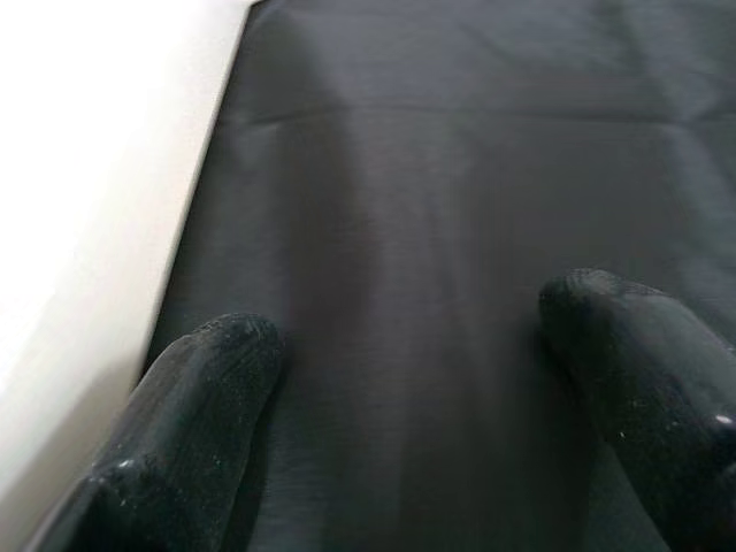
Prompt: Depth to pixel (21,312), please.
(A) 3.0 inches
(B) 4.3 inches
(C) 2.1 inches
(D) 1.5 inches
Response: A

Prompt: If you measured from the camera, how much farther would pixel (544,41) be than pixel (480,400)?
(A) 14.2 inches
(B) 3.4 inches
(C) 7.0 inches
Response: B

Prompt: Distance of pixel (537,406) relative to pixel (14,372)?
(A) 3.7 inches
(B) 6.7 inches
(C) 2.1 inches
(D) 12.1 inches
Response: A

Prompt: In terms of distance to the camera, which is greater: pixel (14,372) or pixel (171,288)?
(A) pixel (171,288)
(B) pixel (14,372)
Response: A

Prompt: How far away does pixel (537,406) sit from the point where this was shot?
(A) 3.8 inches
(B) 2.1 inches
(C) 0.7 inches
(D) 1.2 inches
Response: A

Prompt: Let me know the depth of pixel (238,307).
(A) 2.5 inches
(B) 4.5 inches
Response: B

